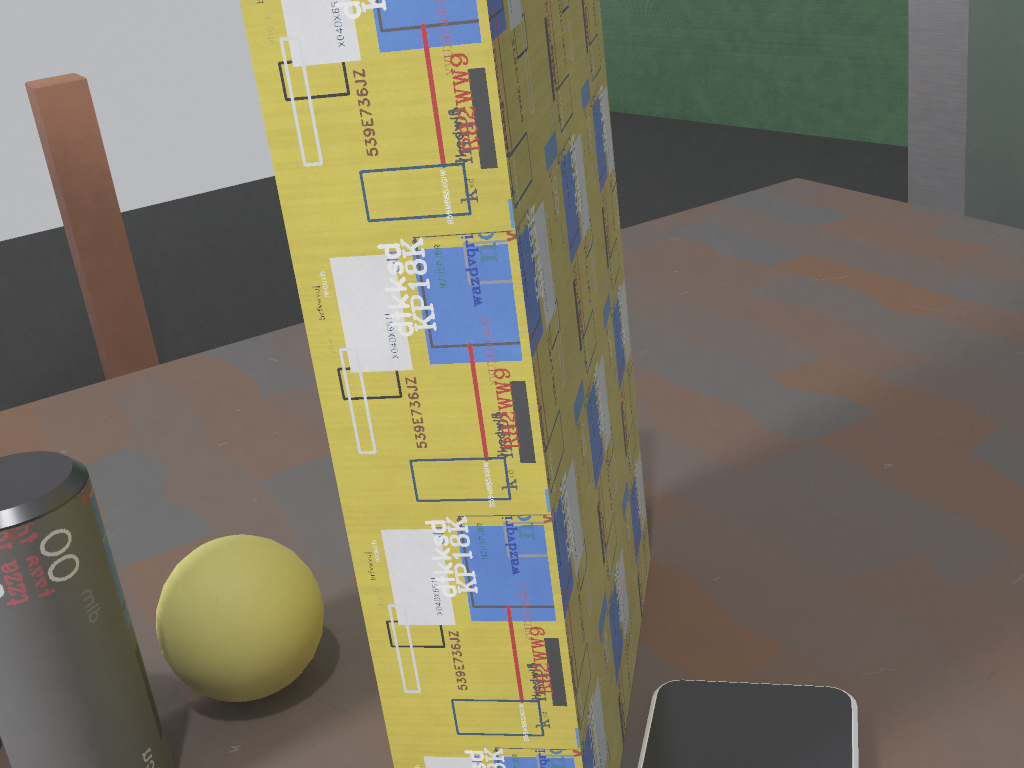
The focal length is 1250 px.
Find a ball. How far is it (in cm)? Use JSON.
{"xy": [239, 618], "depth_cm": 47.5}
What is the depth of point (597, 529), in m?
0.42
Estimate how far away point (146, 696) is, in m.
0.45
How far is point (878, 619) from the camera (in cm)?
50.9
